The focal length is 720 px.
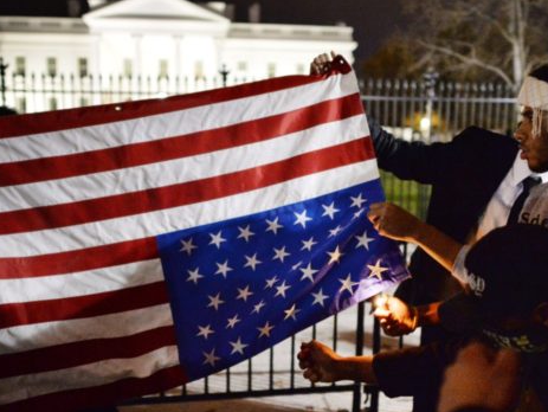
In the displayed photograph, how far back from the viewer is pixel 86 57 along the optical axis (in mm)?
65916

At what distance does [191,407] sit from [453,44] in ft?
102

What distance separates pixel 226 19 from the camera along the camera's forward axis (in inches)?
2499

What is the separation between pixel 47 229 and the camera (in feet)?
9.26

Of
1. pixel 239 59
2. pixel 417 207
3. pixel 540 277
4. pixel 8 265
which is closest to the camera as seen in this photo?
pixel 540 277

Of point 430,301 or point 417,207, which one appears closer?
point 430,301

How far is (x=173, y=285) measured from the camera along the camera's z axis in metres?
2.90

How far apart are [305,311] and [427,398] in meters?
0.93

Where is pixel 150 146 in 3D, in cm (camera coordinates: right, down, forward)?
(-49, -24, 292)

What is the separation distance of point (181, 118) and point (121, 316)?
0.83 m

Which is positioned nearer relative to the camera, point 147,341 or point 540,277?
point 540,277

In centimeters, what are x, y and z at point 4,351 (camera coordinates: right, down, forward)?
(-100, 54, 273)

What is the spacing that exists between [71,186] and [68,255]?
0.27 m

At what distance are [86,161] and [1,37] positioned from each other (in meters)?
65.0

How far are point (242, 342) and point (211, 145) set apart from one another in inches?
32.4

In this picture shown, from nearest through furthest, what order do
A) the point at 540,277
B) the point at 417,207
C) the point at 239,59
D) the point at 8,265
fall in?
the point at 540,277, the point at 8,265, the point at 417,207, the point at 239,59

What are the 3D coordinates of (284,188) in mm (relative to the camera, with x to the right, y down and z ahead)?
(45, -71, 3022)

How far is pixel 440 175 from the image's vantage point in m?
2.95

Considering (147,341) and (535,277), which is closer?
(535,277)

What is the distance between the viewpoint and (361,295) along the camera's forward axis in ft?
10.1

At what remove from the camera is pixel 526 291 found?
1.60 m

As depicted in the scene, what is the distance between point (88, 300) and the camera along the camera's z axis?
112 inches

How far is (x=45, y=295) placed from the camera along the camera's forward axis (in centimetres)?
279
